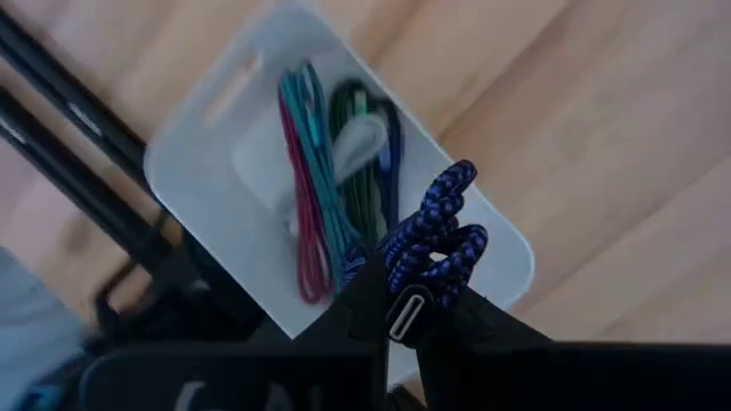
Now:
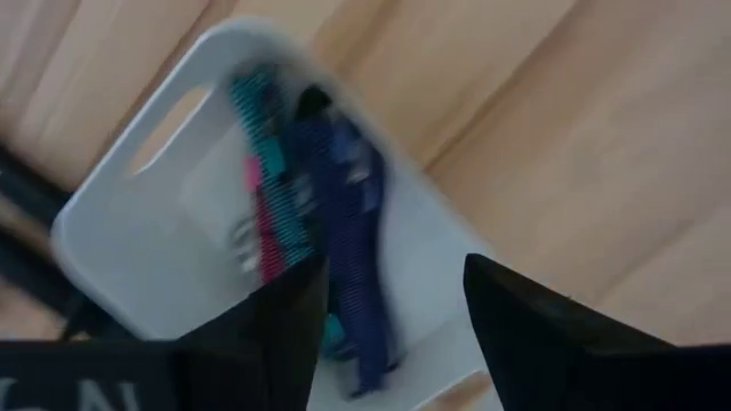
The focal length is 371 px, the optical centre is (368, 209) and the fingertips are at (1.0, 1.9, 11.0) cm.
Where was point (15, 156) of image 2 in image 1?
[113, 113]
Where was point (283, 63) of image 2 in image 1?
[323, 50]
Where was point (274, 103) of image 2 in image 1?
[317, 80]
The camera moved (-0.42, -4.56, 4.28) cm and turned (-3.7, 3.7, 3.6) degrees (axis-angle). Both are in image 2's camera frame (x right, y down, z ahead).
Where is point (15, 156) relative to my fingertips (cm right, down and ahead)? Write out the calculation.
In image 1: (113, 113)
Lens distortion: small
With the camera's turn undone = (113, 113) rotated by (3.7, -3.7, -3.6) degrees = (64, 100)
Shift in y = 100 - 156 = -56 px
Pixels from centre = 100 - 209 = -109 px
Depth = (focal length * move down - pixels from centre * move ahead) / shift = (371 * (-4.56) - (-109) * 4.28) / (-56) = (-1691.76 - (-466.52)) / (-56) = -1225.24 / (-56) = 21.9 cm
Right of the camera: about -21.1 cm
Down from the camera: about -3.1 cm
From the fingertips = (right, down, depth) - fingertips = (-21.1, -3.1, 21.9) - (1.0, 1.9, 11.0) = (-22.1, -5.0, 10.9) cm
Is that point where the fingertips would close? no
